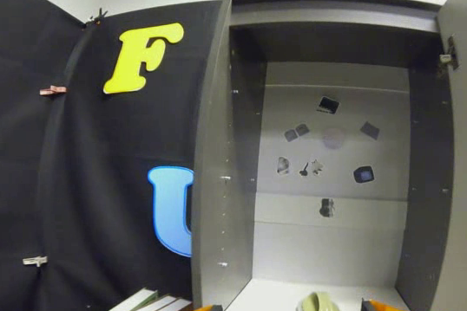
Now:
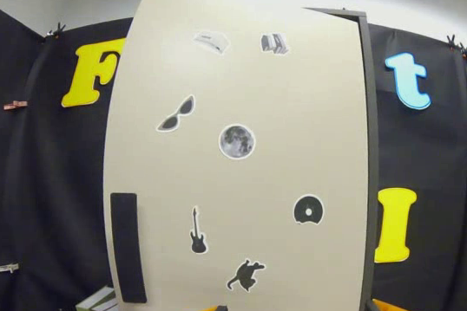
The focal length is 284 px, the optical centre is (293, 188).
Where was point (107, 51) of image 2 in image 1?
[154, 36]
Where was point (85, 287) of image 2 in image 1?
[120, 285]
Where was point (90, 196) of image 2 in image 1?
[131, 188]
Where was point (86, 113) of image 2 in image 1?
[130, 101]
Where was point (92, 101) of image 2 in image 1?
[137, 88]
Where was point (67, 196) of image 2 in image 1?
[106, 187]
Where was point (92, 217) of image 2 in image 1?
[132, 211]
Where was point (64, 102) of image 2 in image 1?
[107, 89]
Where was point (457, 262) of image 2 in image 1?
out of view
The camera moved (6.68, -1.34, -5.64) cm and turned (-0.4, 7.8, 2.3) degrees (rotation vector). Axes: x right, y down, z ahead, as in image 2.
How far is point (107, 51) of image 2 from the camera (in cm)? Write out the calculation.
Same point in image 1: (154, 36)
Lens distortion: too large to triangulate
Depth ≈ 72.5 cm
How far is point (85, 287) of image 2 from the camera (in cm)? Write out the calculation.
Same point in image 1: (120, 285)
Lens distortion: too large to triangulate
Depth ≈ 70.6 cm
